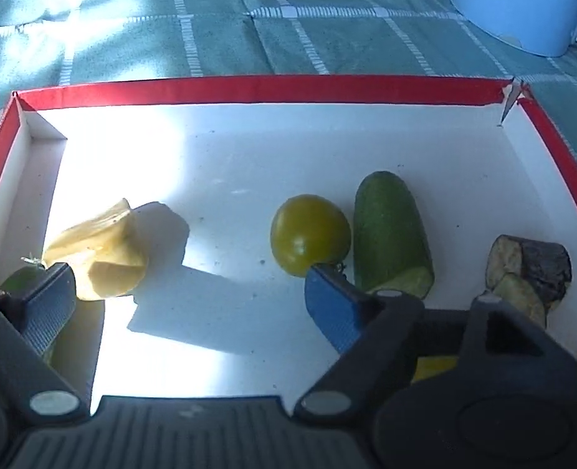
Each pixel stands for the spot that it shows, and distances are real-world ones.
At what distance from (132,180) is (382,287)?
133 millimetres

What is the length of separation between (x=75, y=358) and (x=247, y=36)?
258 millimetres

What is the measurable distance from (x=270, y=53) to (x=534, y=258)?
0.747ft

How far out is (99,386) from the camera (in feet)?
0.541

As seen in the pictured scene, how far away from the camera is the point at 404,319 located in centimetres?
9.3

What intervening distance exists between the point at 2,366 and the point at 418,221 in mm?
181

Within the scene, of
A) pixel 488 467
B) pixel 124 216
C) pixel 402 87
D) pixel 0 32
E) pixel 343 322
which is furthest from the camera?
pixel 0 32

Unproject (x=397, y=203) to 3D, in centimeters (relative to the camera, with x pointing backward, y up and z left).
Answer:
(-20.7, 1.3, -5.0)

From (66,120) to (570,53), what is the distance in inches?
19.51

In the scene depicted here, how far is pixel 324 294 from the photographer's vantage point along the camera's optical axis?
127 millimetres

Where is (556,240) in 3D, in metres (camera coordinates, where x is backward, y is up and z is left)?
(-0.246, -0.010, -0.162)

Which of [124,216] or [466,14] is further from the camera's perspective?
[466,14]

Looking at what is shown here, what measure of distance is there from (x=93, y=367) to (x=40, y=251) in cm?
6.4

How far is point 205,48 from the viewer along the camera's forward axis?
311mm

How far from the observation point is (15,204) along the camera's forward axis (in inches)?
8.05

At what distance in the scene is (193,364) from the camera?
178 mm

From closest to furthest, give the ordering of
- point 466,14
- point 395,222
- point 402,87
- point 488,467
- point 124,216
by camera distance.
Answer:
point 488,467 → point 124,216 → point 395,222 → point 402,87 → point 466,14

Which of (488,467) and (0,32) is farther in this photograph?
(0,32)

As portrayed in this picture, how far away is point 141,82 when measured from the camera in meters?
0.225

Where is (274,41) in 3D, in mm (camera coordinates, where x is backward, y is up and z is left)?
(-328, 143, 7)

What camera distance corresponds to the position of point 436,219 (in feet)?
0.790

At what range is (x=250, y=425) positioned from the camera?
60mm

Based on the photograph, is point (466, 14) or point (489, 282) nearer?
point (489, 282)
